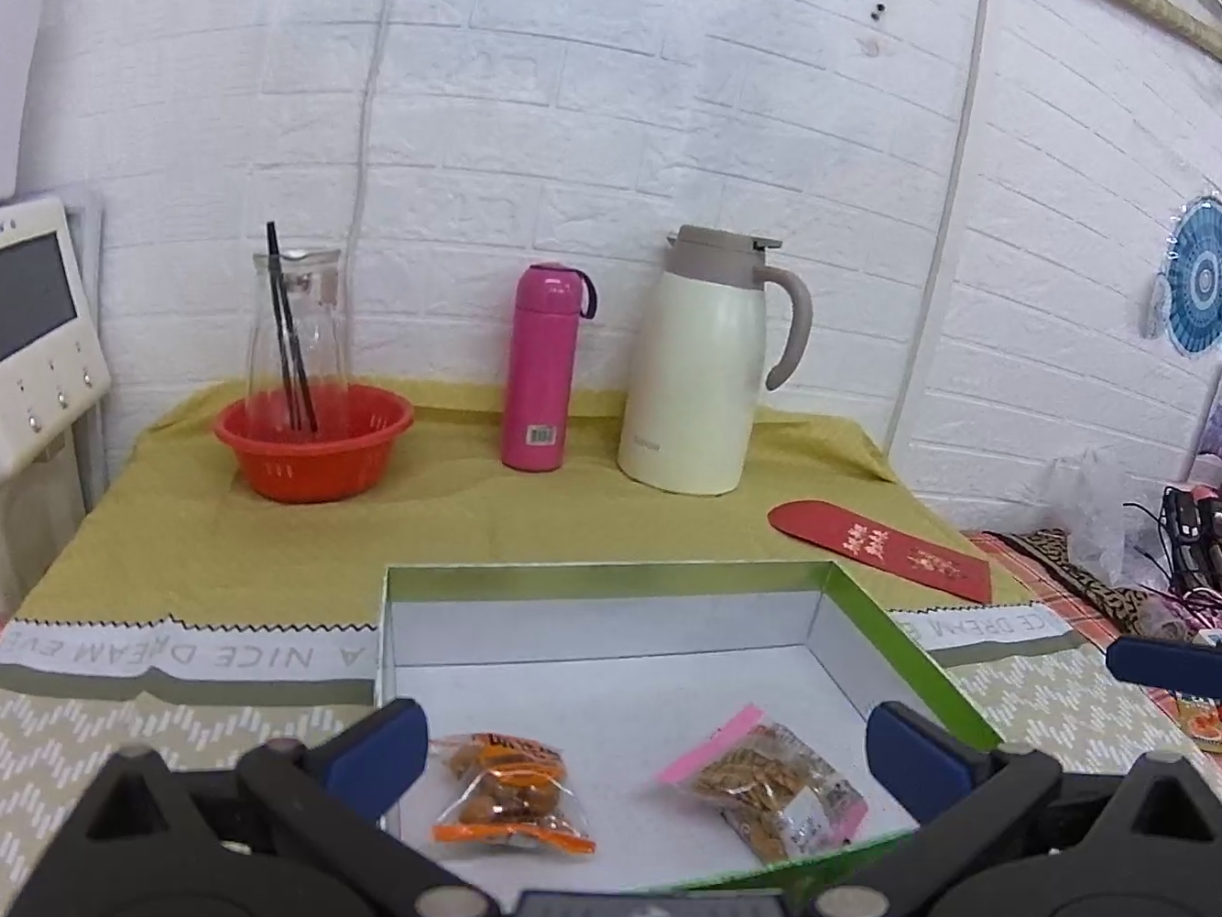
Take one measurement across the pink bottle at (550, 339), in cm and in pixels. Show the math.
Actual size ≈ 20.5 cm
Edge pixels: (531, 472), (561, 265)
Size in pixels = √((561 - 531)² + (472 - 265)²) = 209 px
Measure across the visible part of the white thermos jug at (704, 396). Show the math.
Actual size ≈ 26.6 cm
Edge pixels: (676, 493), (753, 235)
Size in pixels = √((753 - 676)² + (493 - 235)²) = 269 px
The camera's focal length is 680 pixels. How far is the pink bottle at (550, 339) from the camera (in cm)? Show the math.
Depth = focal length · actual size / size in pixels = 680 · 20.5 / 209 = 66.7 cm
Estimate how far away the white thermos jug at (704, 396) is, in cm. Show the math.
Depth = focal length · actual size / size in pixels = 680 · 26.6 / 269 = 67.2 cm
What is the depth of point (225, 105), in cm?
46.7
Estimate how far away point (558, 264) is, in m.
0.614
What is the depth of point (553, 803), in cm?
27.3
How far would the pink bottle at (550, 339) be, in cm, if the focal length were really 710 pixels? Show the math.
Depth = focal length · actual size / size in pixels = 710 · 20.5 / 209 = 69.6 cm
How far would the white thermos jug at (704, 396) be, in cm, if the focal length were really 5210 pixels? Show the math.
Depth = focal length · actual size / size in pixels = 5210 · 26.6 / 269 = 515.2 cm
